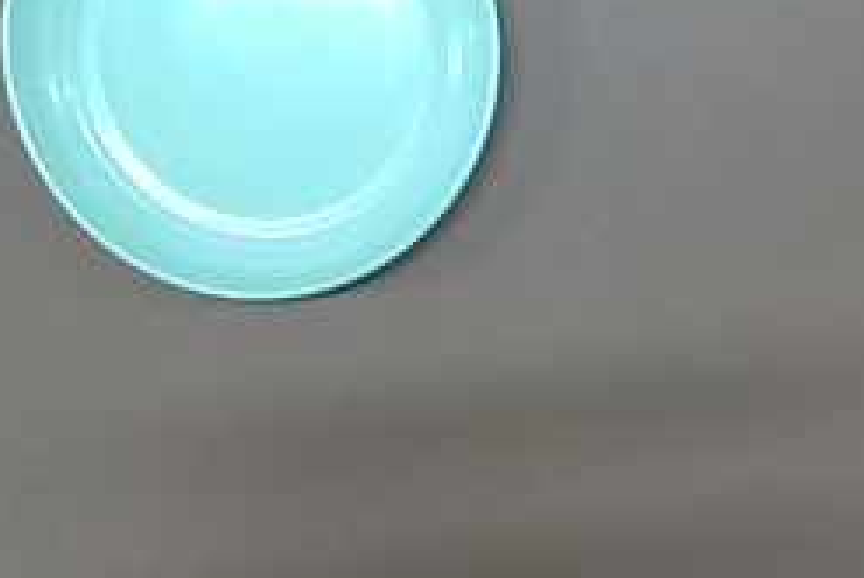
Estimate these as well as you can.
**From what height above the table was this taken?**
Around 567 mm

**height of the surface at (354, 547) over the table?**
Around 0 mm

